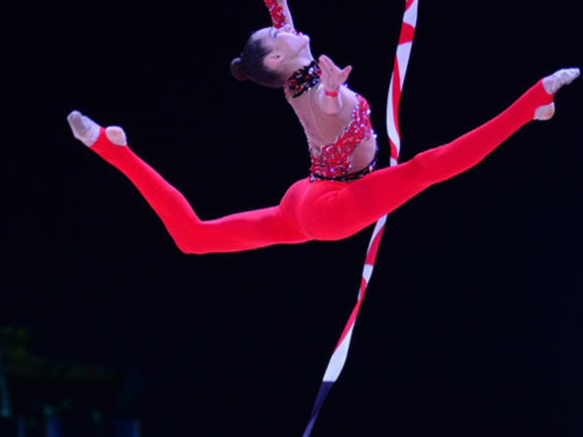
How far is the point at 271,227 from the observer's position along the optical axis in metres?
8.68

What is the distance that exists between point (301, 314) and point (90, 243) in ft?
3.91

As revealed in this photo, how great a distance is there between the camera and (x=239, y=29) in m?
13.3

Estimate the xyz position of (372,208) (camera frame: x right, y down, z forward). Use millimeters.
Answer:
(245, -31, 8206)

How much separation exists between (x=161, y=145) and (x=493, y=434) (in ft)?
7.31

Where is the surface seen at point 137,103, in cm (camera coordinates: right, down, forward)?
(-76, -57, 1349)

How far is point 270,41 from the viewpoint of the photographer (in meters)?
8.09

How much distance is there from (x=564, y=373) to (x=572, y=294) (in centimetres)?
36

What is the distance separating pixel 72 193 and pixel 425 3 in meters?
2.06

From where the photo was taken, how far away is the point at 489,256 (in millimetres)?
12678

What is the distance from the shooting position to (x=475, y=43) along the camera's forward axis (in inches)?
503

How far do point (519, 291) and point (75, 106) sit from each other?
8.27 ft

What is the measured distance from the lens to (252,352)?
13083 millimetres

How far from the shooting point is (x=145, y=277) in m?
13.4

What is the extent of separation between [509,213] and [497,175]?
0.20 meters

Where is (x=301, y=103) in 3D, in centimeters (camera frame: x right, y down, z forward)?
(3, -35, 827)

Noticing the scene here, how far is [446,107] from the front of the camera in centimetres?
1283

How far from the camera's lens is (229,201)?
13.2 m
